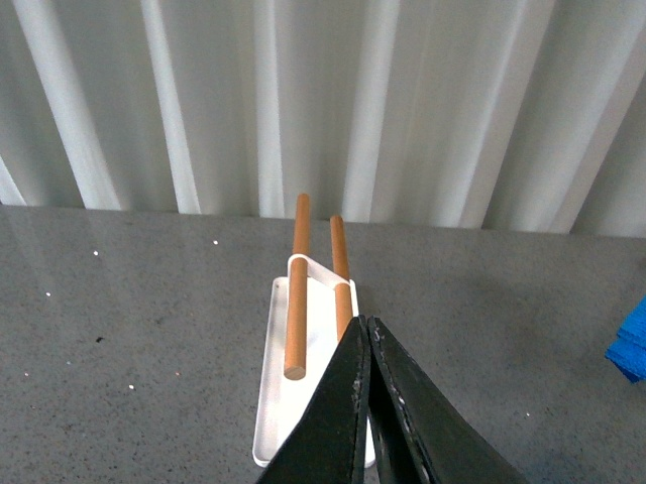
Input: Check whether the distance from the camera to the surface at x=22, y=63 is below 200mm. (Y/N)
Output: N
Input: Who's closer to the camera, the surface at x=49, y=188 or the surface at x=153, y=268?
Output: The surface at x=153, y=268
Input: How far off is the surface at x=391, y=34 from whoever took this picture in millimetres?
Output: Around 508mm
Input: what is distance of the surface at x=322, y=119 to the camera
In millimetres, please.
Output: Around 607mm
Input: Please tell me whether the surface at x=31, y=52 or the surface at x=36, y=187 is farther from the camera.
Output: The surface at x=36, y=187
